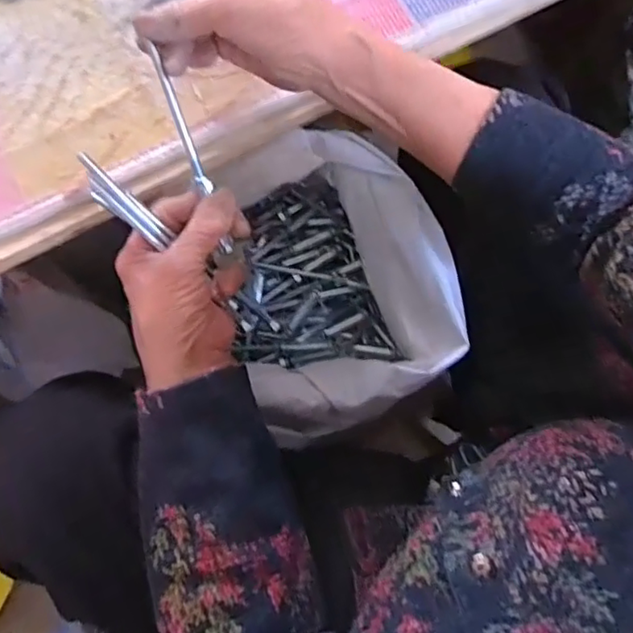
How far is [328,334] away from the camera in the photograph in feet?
1.964

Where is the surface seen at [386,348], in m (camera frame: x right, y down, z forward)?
(0.069, 0.028, 0.596)

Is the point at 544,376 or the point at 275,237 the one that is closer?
the point at 544,376

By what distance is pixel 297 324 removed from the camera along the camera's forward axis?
59.4 centimetres

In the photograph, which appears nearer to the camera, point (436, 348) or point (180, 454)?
point (180, 454)

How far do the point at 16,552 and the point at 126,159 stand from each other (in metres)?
0.266

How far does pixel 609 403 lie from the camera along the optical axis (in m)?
0.452

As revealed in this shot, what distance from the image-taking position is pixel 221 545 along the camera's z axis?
1.196 ft

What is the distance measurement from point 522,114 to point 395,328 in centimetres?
25.3

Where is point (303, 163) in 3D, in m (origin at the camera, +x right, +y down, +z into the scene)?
(-0.012, -0.138, 0.512)

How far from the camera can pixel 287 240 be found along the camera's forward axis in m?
0.607

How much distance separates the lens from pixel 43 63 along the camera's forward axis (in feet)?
1.313

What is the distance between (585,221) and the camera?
1.107ft

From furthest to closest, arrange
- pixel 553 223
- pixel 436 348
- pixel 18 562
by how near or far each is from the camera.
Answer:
pixel 436 348
pixel 18 562
pixel 553 223

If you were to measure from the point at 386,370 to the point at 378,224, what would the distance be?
128mm

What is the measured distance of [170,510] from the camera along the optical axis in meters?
0.369

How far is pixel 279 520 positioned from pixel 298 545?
0.028m

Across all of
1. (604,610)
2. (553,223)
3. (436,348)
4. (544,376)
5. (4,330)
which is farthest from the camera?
(4,330)

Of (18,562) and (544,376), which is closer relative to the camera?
(18,562)

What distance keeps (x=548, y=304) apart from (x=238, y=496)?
0.903 feet

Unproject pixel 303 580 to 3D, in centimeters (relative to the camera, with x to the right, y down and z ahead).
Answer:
(-0.9, 16.3, 39.7)

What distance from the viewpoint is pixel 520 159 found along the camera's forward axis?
13.40 inches

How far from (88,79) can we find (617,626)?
42.6cm
